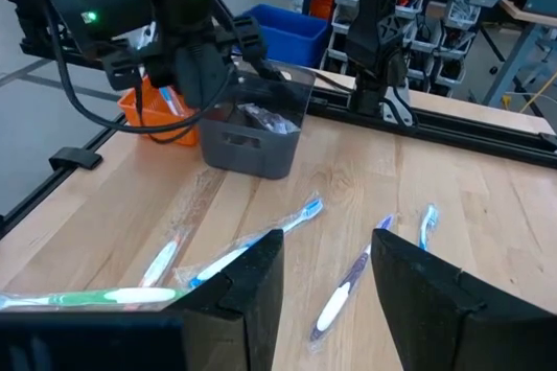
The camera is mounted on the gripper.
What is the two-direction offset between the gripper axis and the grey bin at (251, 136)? left by 2.5 in / down by 1.3 in
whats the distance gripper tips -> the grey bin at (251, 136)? 12.6 in
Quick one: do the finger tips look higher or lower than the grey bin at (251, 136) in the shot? lower
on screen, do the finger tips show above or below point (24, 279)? above
